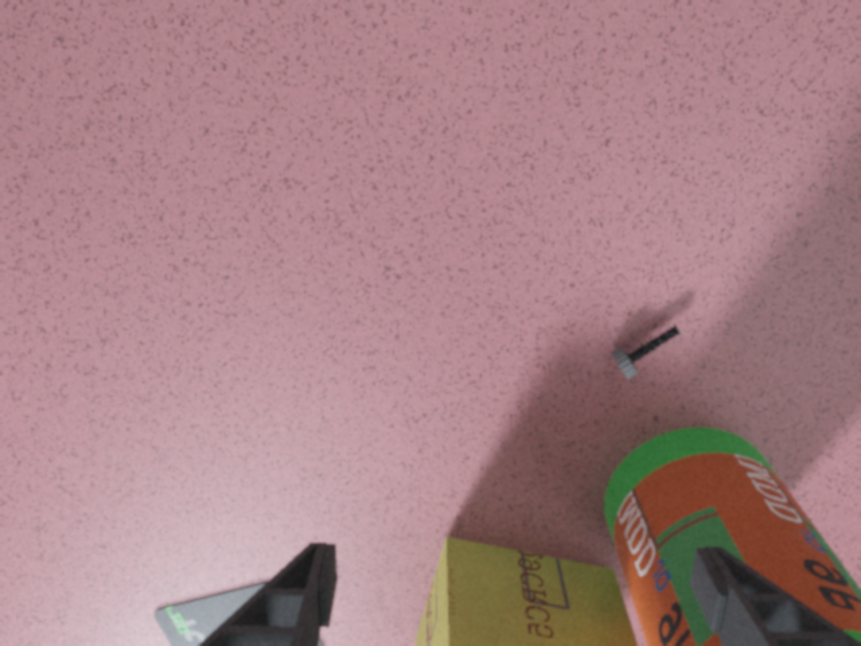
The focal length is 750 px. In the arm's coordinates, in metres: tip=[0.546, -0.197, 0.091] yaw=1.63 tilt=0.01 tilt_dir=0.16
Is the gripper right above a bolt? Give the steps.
Bolt: pixel (642, 351)
Going straight down, the gripper lands at: (490, 392)
Error right in the picture: about 0.045 m
Error up in the picture: about 0.017 m
Picture right, in the arm's axes = (cos(yaw), sin(yaw)) = (cos(1.63), sin(1.63)) = (-0.059, 0.998)
Picture up, in the arm's axes = (-sin(yaw), cos(yaw)) = (-0.998, -0.059)
Move = error right * picture right + error up * picture up = 0.045 * (-0.059, 0.998) + 0.017 * (-0.998, -0.059) = (-0.020, 0.044) m
Goal = tip + move = (0.546, -0.197) + (-0.020, 0.044) = (0.526, -0.153) m
Distance to move = sqrt((-0.020)^2 + 0.044^2) = 0.048 m
Lined up (within 0.02 m)? 0.048 >= 0.02, so no
